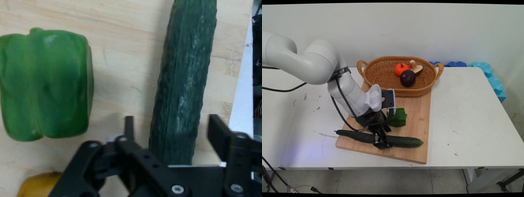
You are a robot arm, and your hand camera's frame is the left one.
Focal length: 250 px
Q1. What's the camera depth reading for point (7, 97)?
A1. 169 mm

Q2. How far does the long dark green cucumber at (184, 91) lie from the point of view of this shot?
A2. 188 mm

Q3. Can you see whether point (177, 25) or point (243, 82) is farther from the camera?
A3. point (243, 82)

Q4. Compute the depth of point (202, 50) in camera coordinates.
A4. 191 mm

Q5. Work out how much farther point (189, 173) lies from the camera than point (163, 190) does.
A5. 22 mm

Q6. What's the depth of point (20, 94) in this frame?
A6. 167 mm

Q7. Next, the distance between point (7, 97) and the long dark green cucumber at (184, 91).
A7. 125 mm

